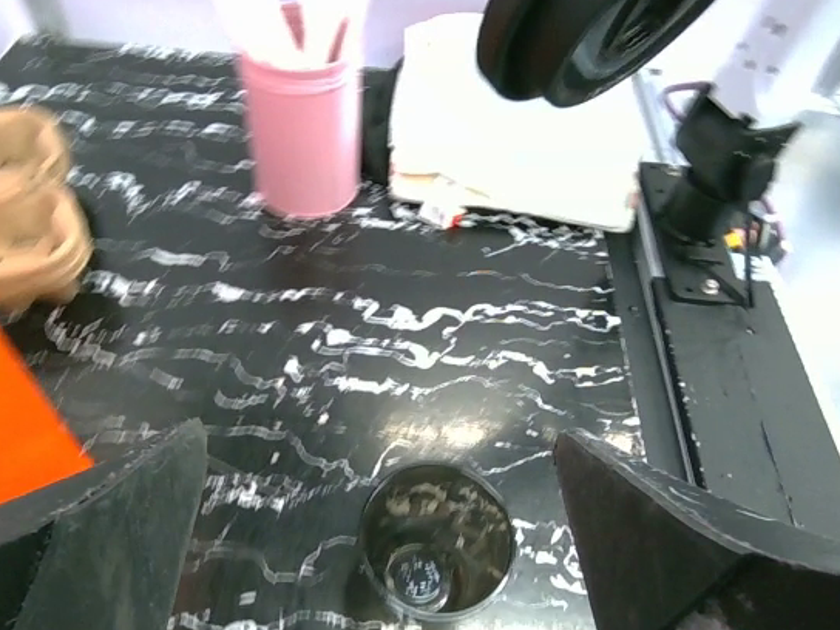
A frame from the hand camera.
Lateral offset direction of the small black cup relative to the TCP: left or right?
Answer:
Right
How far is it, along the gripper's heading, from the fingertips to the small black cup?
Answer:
10.6 cm
